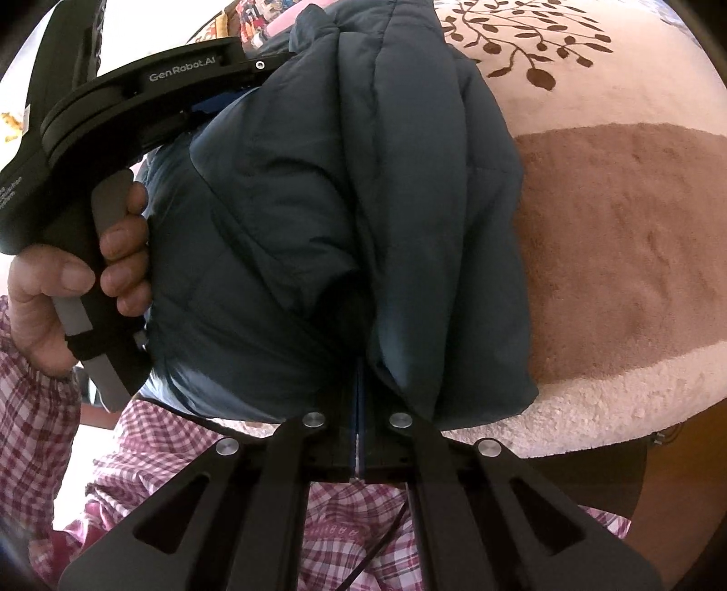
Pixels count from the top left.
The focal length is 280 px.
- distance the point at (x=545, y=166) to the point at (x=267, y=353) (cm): 16.3
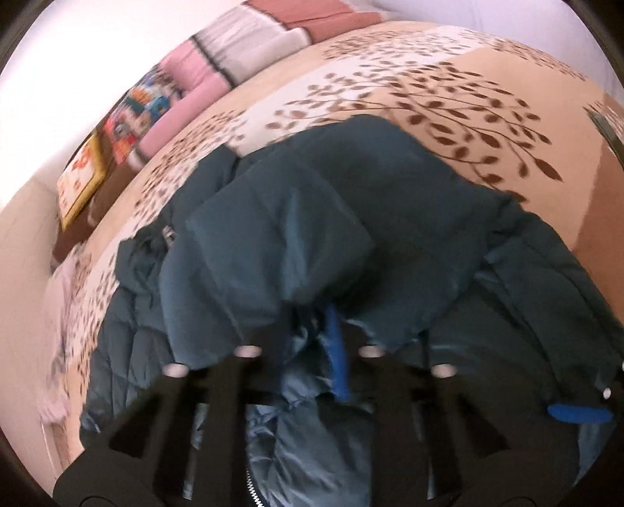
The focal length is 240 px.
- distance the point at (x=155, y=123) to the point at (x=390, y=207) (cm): 90.5
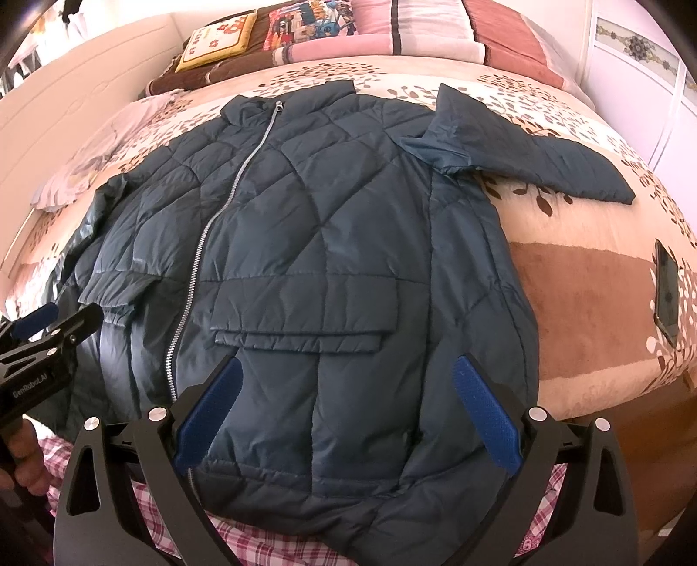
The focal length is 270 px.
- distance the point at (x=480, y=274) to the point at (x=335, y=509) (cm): 20.5
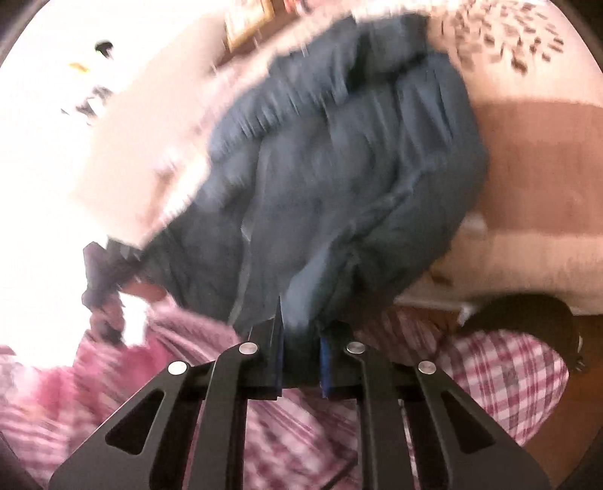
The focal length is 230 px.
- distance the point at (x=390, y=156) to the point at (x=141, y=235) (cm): 121.0
